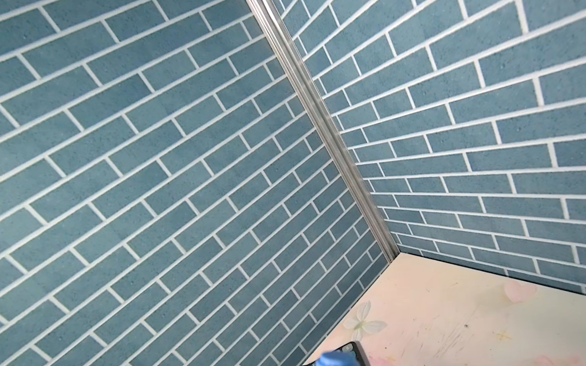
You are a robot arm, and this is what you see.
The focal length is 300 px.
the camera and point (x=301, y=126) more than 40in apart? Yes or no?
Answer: No
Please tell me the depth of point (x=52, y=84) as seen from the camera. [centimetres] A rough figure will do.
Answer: 54cm
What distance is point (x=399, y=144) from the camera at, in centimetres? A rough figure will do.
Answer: 58cm
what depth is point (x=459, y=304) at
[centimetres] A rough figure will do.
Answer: 52cm
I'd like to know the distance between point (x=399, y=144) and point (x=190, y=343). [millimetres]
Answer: 558mm
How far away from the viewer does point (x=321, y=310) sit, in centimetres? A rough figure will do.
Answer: 73cm
